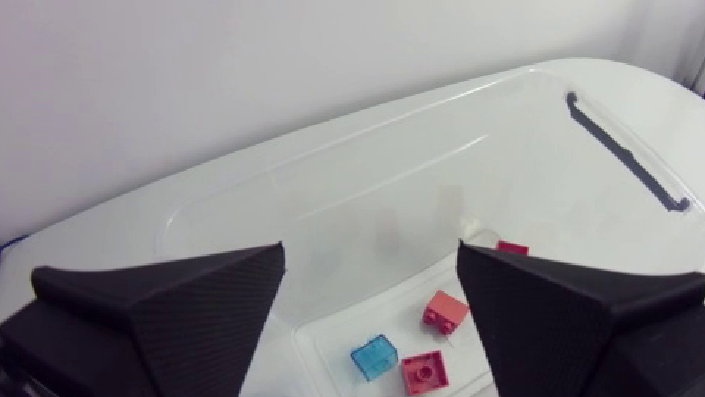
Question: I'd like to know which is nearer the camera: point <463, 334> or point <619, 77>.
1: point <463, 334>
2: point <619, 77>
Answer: 1: point <463, 334>

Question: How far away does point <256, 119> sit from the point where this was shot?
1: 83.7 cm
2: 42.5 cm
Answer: 2: 42.5 cm

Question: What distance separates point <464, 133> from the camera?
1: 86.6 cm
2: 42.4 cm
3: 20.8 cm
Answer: 3: 20.8 cm

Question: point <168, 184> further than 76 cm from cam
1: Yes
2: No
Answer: 2: No

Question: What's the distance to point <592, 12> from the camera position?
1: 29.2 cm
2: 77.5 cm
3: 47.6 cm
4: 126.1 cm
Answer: 3: 47.6 cm

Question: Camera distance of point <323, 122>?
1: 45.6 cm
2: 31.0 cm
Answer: 1: 45.6 cm

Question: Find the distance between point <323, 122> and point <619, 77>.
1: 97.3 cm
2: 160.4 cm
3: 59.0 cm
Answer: 3: 59.0 cm

